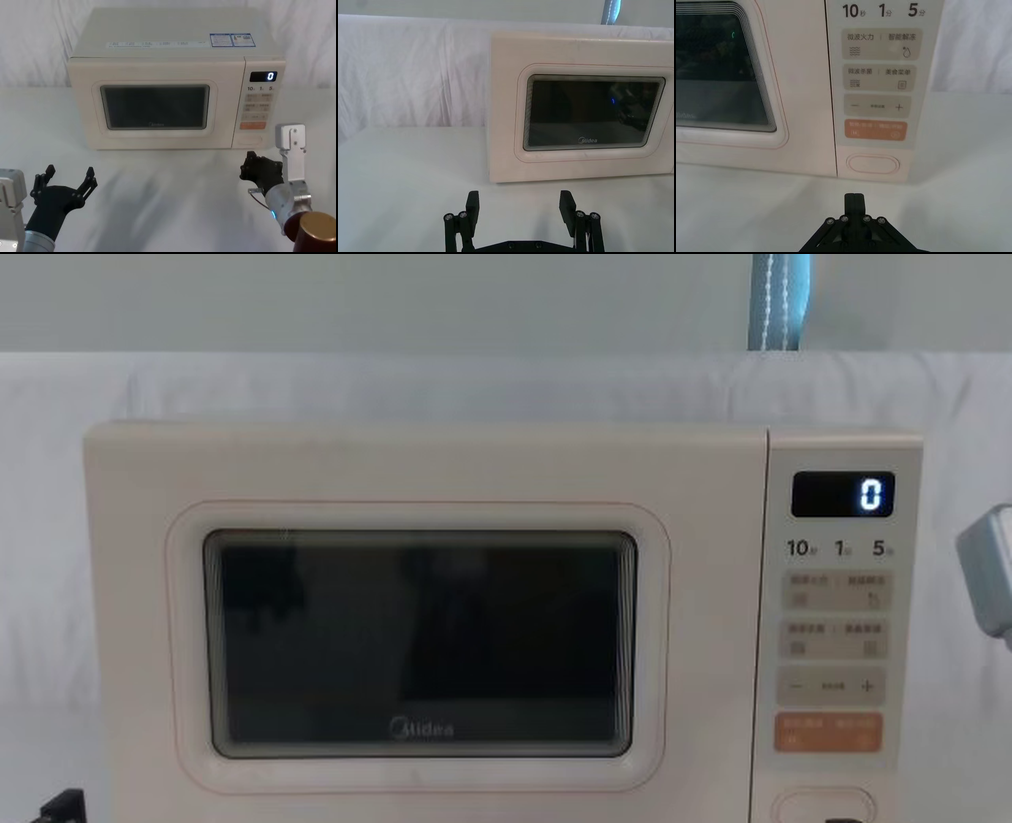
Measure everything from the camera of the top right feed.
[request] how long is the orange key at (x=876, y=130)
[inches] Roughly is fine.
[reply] 2 inches end to end.
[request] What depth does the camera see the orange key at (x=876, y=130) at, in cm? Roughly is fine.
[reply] Its depth is about 20 centimeters.
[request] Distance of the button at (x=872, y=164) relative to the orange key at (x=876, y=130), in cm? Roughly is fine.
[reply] It comes to 5 centimeters.
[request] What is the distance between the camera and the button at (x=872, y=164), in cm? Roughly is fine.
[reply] 22 centimeters, roughly.
